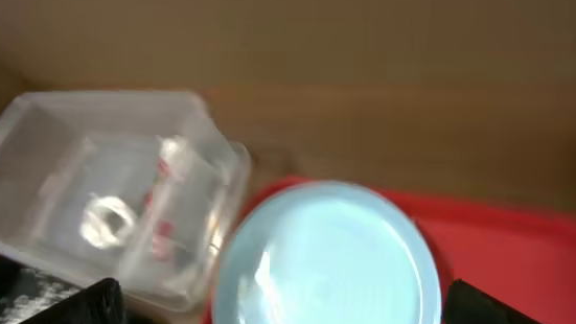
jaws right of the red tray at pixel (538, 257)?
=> nope
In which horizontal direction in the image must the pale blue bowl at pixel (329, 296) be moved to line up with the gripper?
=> left
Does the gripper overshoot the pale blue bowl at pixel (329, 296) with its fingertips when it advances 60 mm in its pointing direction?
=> nope
